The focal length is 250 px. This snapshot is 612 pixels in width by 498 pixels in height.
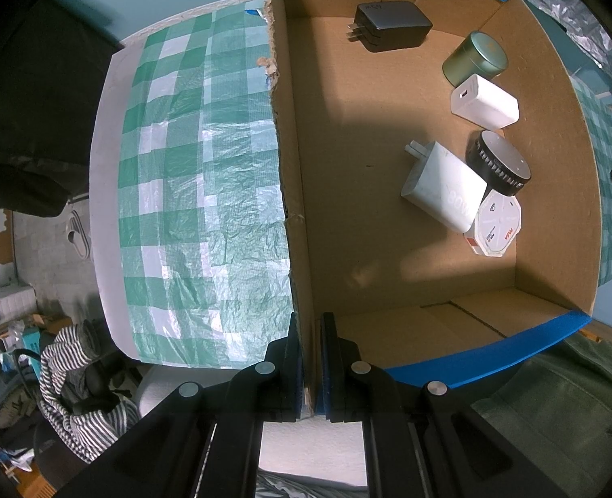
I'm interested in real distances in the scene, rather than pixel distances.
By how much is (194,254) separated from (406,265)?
0.179m

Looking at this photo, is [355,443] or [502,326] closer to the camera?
[502,326]

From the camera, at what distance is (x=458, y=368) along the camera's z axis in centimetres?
9.7

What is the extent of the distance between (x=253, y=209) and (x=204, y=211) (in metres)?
0.043

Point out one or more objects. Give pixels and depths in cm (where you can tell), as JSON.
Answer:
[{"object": "black plug-in charger", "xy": [392, 25]}, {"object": "green round tin", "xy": [475, 59]}, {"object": "larger white charger", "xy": [444, 187], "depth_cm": 15.8}, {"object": "small white charger", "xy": [485, 102], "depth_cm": 13.5}, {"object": "open cardboard box", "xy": [295, 209]}, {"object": "white octagonal case", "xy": [498, 225], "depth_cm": 16.7}]

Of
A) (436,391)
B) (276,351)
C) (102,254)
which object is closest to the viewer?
(436,391)

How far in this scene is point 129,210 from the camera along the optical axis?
0.195m

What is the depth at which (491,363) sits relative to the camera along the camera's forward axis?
0.302 ft

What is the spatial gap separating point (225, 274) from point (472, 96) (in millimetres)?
258

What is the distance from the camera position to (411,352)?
0.125m

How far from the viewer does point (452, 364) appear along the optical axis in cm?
10.0

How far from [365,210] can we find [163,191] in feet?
0.579

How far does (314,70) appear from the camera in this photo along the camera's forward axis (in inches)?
6.98

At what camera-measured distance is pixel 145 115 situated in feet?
0.604

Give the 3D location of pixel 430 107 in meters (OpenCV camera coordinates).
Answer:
(0.112, -0.130, 0.179)

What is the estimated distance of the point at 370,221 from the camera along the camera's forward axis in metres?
0.191

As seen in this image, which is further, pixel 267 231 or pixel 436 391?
pixel 267 231

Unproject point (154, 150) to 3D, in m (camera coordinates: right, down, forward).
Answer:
(-0.142, -0.093, 0.189)
